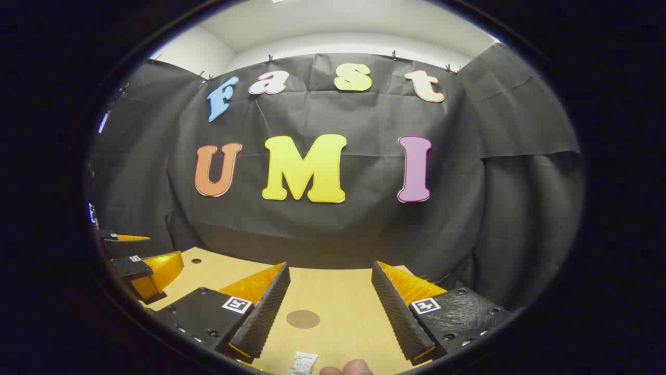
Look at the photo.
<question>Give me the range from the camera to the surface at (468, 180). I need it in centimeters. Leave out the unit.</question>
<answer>67.3</answer>
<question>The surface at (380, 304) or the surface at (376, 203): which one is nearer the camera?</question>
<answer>surface at (380, 304)</answer>
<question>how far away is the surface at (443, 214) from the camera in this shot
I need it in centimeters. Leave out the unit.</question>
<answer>67.7</answer>
